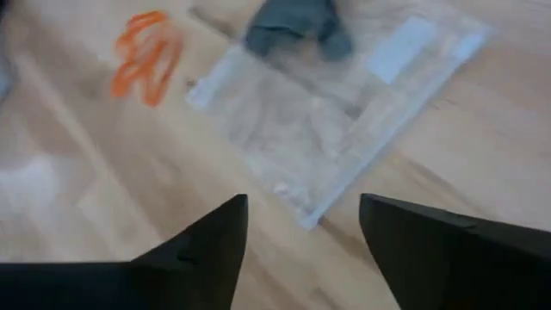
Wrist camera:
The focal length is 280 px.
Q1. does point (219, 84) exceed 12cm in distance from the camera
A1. yes

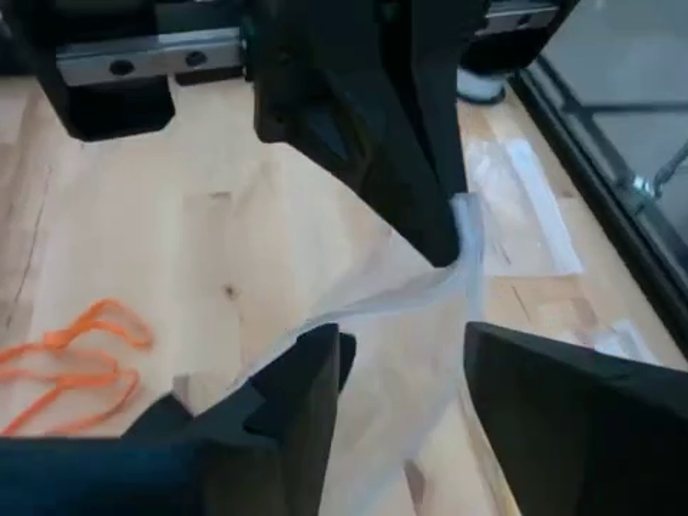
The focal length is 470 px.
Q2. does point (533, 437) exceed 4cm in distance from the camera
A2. yes

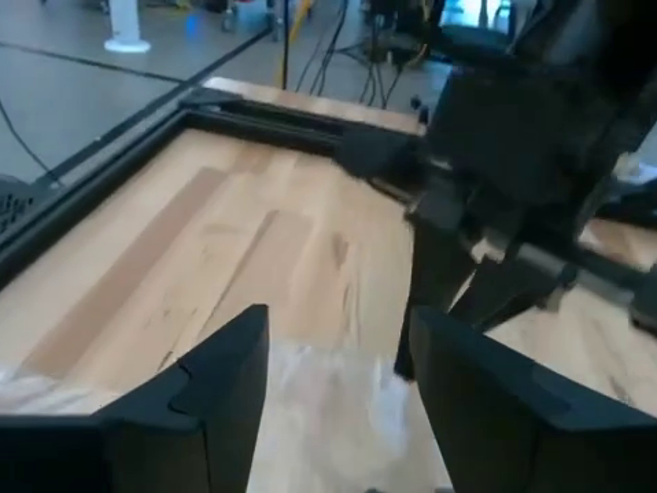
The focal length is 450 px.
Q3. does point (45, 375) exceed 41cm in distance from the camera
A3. no

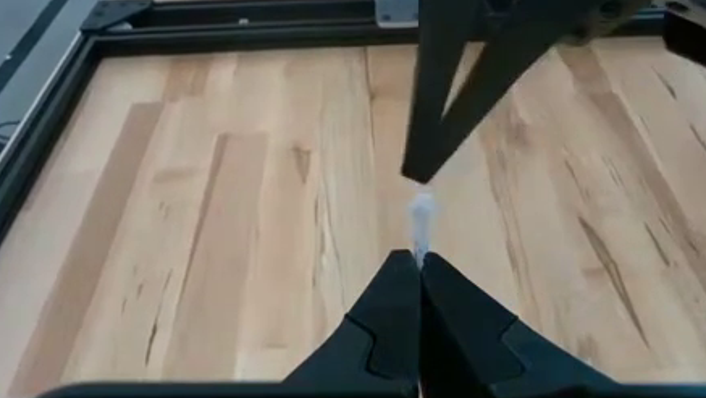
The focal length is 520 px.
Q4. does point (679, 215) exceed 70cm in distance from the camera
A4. no

